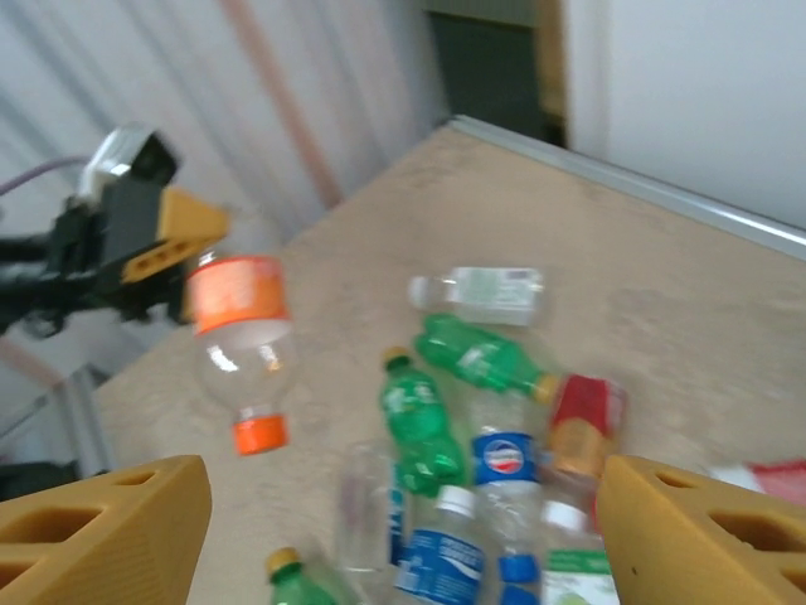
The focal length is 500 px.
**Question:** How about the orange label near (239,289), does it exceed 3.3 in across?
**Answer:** No

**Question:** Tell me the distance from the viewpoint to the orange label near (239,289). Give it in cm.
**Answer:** Around 29.1 cm

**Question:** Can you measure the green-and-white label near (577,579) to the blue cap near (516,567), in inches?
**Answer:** Around 2.0 in

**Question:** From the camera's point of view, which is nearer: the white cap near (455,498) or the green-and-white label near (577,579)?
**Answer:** The green-and-white label

